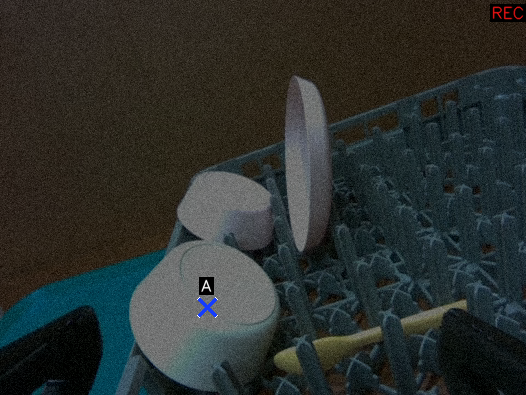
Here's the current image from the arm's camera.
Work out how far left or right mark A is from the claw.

I'd say 4.2 cm left.

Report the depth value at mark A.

Its depth is about 24.1 cm.

